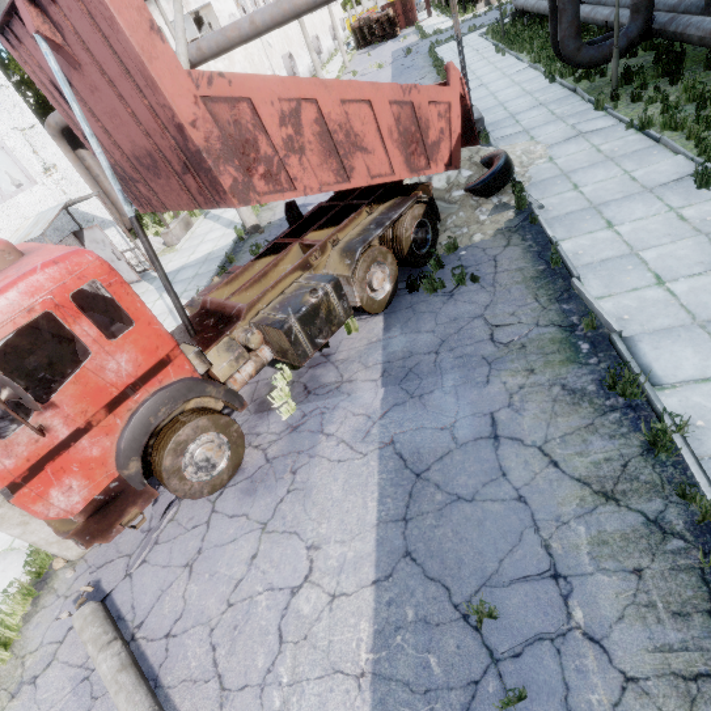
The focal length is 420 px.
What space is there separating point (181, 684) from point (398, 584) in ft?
8.43

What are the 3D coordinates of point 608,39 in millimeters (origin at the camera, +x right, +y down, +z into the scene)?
(7764, -9669, 12988)

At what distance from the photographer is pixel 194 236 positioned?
56.9ft

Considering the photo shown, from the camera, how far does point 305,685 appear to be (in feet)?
13.2

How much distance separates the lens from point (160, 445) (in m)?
5.60

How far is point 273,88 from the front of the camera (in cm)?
544

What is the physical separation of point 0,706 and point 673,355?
931 centimetres

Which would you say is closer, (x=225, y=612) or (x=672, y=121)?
(x=225, y=612)

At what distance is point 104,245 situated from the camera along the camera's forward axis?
14.5 meters

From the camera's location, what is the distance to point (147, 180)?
6.37 m

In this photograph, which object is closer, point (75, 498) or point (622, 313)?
point (75, 498)

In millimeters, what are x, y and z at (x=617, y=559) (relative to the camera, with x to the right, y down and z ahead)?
(2478, 1935, 3881)

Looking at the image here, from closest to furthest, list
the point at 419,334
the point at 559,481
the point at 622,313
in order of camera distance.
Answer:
the point at 559,481, the point at 622,313, the point at 419,334

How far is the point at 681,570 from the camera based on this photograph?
12.0 ft

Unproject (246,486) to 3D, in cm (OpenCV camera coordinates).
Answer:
(-161, 196, 622)

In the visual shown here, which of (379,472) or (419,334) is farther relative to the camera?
(419,334)

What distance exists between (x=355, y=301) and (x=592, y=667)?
5.87 metres

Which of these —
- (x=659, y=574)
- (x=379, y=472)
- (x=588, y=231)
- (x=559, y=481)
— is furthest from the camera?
(x=588, y=231)

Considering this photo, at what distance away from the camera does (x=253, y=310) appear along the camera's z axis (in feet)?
22.5

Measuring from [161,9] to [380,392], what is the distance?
2990 centimetres

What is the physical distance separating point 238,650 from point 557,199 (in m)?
9.96

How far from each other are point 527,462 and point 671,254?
453 cm

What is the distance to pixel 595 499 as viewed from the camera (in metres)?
4.35
